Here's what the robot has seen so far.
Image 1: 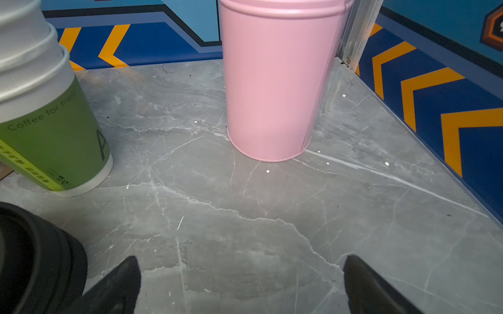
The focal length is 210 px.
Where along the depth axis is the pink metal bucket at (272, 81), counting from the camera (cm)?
16.5 cm

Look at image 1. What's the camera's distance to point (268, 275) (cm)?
16.3 cm

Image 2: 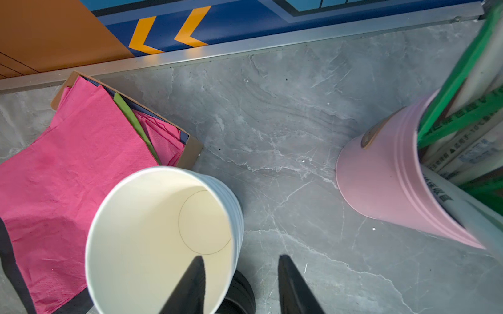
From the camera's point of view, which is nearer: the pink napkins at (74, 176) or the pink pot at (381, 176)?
the pink pot

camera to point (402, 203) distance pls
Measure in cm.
15.6 cm

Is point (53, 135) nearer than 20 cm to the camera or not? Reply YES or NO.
NO

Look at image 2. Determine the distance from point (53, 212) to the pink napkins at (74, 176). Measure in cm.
5.0 cm

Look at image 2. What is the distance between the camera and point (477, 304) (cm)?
25.9 cm

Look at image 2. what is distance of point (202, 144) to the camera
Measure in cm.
30.0 cm

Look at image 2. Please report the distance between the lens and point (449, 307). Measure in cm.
26.1 cm

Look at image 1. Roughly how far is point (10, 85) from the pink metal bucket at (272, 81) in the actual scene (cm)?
16.5 cm

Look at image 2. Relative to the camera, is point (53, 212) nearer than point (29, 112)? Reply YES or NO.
YES

